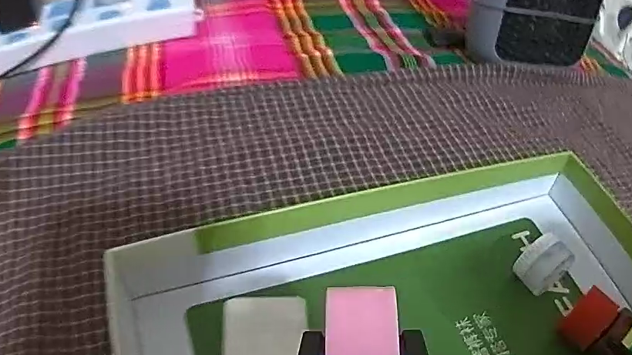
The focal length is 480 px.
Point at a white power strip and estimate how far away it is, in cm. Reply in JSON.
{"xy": [66, 39], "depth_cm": 30.0}
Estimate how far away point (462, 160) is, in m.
0.283
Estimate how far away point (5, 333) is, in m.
0.166
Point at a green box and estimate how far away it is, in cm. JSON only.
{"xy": [613, 224], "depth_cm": 22.6}
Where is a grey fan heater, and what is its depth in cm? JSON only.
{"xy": [540, 5], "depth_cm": 31.7}
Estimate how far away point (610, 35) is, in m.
0.567
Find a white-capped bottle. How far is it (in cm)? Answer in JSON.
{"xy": [544, 262], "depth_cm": 20.6}
